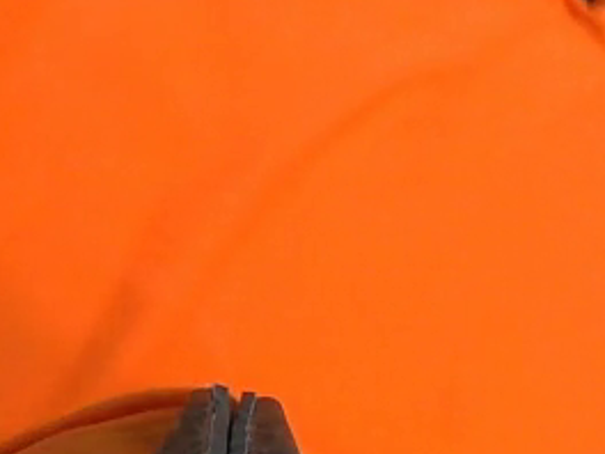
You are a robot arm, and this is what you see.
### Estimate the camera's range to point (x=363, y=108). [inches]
15.5 in.

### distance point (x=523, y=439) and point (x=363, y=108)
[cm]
18.6 cm.

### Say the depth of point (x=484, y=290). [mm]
436 mm.

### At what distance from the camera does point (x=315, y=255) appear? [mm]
370 mm.

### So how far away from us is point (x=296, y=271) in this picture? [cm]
36.2 cm.

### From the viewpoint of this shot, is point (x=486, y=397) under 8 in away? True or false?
False.

